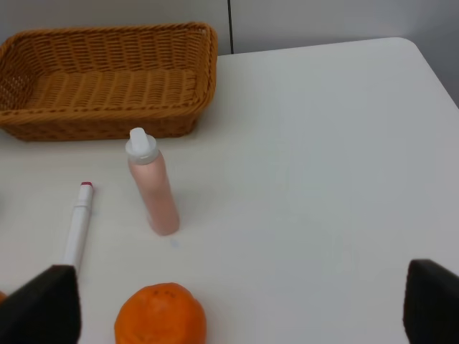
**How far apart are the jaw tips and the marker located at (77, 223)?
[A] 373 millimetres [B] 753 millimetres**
A

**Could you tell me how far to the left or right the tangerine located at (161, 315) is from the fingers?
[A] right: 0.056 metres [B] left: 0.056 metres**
B

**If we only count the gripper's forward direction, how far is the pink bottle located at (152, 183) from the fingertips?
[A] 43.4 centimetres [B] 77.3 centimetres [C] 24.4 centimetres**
C

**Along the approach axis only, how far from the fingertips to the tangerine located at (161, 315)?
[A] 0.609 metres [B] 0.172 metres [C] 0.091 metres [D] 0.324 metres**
B

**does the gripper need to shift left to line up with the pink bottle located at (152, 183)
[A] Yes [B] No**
A

